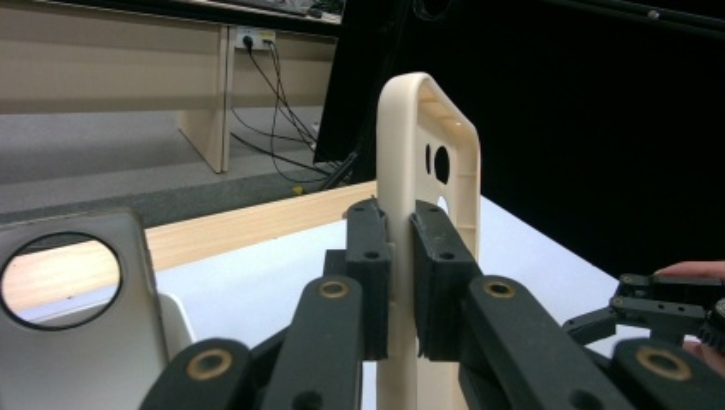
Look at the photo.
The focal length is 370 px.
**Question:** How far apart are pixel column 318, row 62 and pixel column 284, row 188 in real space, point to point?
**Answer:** Approx. 61 cm.

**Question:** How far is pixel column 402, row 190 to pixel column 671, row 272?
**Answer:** Approx. 26 cm.

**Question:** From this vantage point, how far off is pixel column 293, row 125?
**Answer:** Approx. 203 cm.

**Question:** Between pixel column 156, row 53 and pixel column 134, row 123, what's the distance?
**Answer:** Approx. 81 cm.

